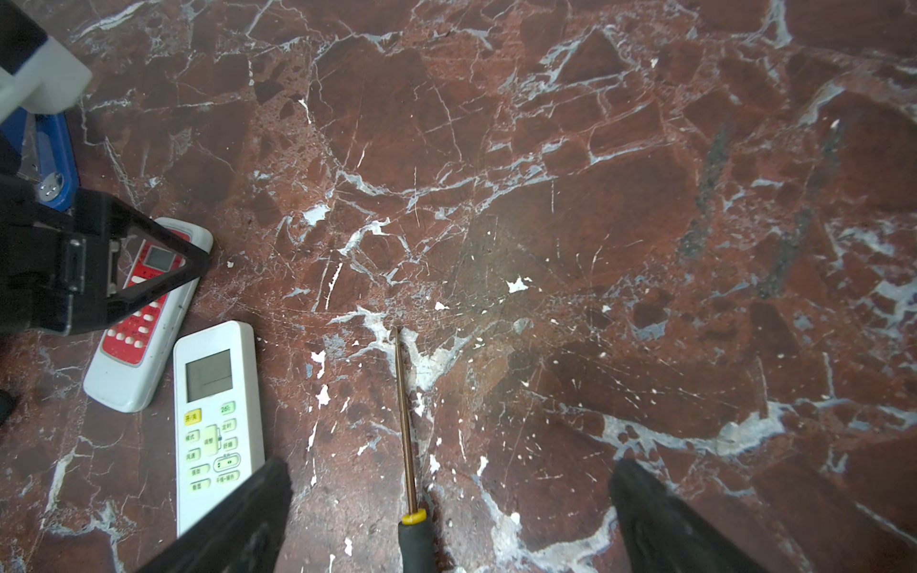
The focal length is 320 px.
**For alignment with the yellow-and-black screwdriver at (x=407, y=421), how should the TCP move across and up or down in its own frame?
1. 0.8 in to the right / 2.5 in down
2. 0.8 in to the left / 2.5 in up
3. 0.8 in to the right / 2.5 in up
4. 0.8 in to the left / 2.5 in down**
4

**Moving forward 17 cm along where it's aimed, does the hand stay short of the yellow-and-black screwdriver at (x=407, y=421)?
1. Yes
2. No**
2

